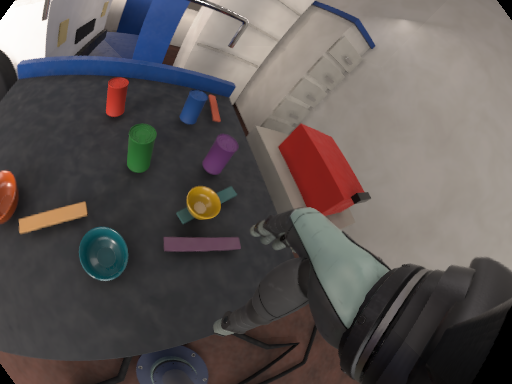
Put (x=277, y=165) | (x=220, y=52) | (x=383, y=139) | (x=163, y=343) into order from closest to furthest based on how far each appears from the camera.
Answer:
(x=163, y=343) < (x=277, y=165) < (x=383, y=139) < (x=220, y=52)

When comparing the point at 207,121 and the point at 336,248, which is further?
the point at 207,121

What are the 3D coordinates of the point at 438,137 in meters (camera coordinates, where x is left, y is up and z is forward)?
(-1.616, 0.483, 1.022)

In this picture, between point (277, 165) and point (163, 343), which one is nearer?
point (163, 343)

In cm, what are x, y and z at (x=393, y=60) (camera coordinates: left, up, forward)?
(-144.2, 137.9, 121.2)

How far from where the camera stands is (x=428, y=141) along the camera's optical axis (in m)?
1.108

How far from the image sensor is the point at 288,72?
5.922ft

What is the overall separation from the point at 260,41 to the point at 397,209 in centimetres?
235.4

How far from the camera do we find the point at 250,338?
3.526 ft

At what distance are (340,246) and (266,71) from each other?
2573 mm

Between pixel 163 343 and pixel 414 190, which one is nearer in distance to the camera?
pixel 163 343

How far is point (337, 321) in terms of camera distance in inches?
2.18

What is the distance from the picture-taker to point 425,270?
0.155 feet

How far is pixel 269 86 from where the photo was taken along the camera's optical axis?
6.745 ft

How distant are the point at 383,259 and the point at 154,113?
2094mm

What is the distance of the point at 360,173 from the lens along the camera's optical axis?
5.552 feet

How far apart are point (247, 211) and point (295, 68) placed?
191.9cm

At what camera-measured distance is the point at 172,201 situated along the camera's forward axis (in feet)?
1.369

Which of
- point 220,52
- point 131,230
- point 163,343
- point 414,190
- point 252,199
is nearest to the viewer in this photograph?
point 163,343

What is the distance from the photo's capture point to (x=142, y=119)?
477mm

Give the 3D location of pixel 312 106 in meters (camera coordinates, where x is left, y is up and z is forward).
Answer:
(-0.699, 1.057, 2.057)

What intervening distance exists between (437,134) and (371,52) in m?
1.160

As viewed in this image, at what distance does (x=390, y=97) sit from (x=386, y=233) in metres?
1.356
